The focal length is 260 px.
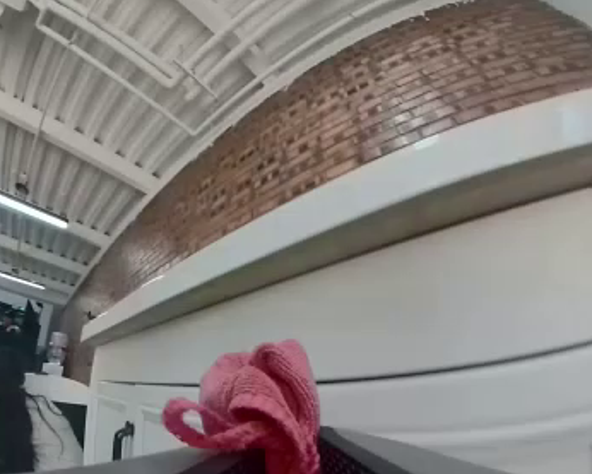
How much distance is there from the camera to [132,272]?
2073mm

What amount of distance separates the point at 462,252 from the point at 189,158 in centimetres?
249.0

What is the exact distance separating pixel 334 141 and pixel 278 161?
313mm

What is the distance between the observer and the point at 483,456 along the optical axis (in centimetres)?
8.6

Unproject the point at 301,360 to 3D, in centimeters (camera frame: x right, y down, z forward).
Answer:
(0.2, 5.0, 9.7)

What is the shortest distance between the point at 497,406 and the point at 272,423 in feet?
0.40

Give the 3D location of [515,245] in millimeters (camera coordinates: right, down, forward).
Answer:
(135, -2, 133)

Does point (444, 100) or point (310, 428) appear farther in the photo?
point (444, 100)

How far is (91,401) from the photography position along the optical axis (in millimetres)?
463

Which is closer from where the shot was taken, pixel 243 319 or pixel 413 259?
pixel 413 259

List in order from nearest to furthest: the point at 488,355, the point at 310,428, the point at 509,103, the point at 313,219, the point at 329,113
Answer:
the point at 310,428 < the point at 488,355 < the point at 313,219 < the point at 509,103 < the point at 329,113

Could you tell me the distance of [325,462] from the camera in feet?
0.23

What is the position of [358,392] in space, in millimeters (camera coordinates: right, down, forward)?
(42, 100, 145)

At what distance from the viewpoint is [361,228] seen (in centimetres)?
17.9

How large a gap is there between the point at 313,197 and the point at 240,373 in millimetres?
149

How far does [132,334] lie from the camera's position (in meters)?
0.42

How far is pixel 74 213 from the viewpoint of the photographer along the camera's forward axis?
9.941 ft

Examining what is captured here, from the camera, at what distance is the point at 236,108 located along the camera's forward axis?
2.05m

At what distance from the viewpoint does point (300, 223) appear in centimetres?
20.1

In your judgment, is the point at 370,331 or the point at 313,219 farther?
the point at 313,219

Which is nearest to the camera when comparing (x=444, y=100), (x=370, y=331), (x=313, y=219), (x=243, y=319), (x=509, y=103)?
(x=370, y=331)

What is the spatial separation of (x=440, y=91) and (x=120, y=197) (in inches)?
132.33

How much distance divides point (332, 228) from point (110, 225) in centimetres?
409.2
